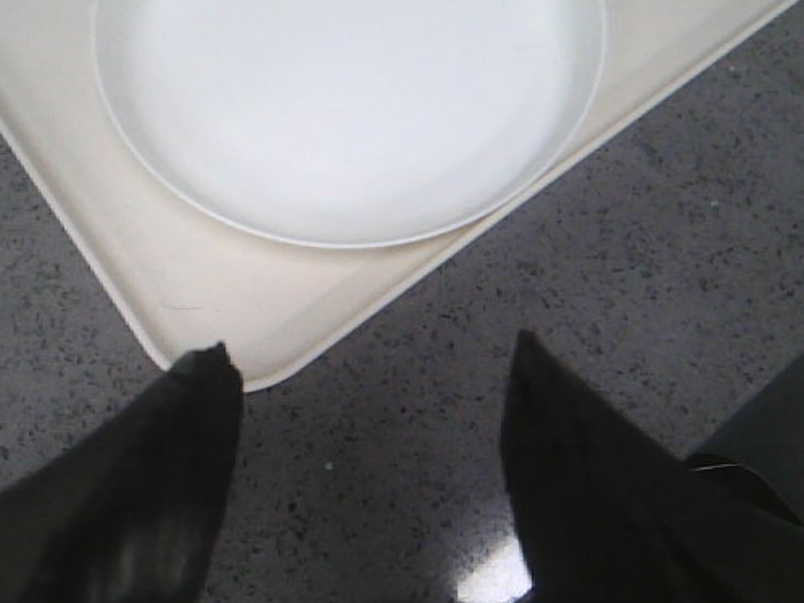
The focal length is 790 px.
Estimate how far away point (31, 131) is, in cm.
29.4
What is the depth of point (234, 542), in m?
0.242
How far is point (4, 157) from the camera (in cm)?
29.3
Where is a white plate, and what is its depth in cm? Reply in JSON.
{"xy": [343, 60], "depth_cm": 30.5}
